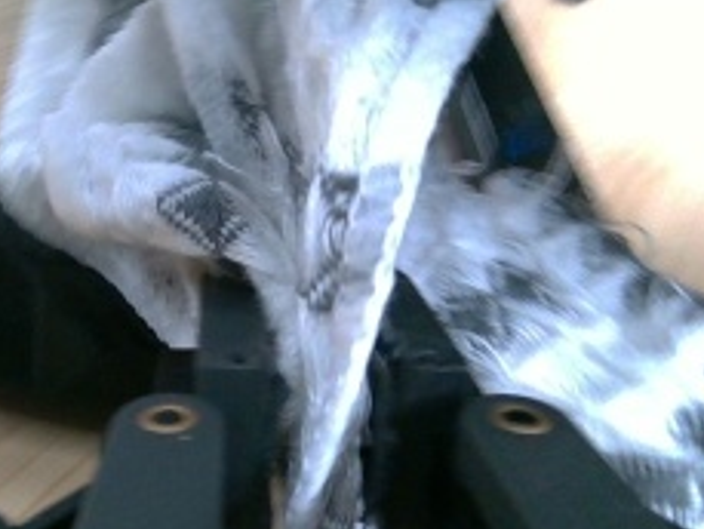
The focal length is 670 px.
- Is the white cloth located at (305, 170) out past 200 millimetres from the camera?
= no
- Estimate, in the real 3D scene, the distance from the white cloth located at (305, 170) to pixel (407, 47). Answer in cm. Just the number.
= 2.0
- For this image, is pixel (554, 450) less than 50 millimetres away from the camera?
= no
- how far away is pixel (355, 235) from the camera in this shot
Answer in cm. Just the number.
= 8.5
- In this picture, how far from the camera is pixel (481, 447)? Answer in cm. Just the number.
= 7.2
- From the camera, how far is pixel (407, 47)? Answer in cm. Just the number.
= 8.9
